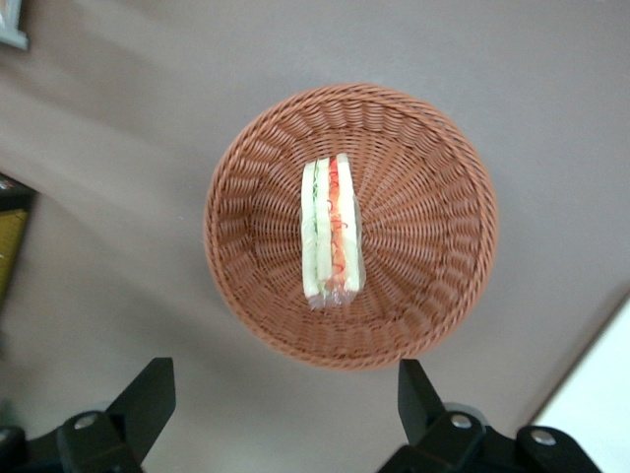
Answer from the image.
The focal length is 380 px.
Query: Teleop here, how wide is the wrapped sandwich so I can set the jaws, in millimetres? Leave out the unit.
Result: 52
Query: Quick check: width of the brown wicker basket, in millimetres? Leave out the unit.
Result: 289
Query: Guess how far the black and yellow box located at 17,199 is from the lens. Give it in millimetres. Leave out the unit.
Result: 426
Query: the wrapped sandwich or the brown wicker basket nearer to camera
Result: wrapped sandwich
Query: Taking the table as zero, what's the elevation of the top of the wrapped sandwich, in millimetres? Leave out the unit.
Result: 130
